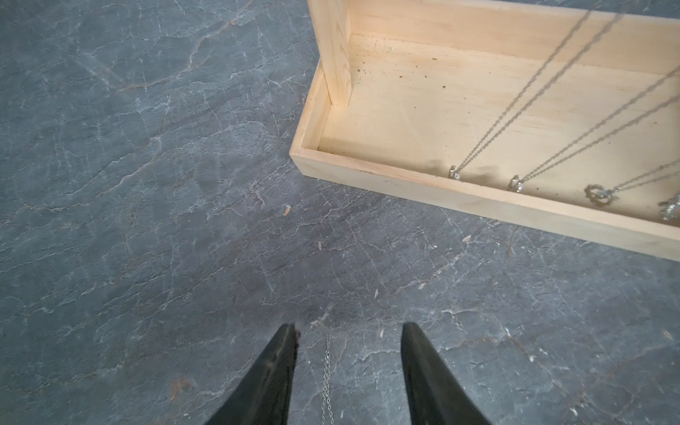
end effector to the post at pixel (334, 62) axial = 5.2 inches.
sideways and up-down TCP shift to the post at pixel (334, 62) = 0.2 inches to the left / 3.8 inches up.
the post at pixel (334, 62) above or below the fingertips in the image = Above.
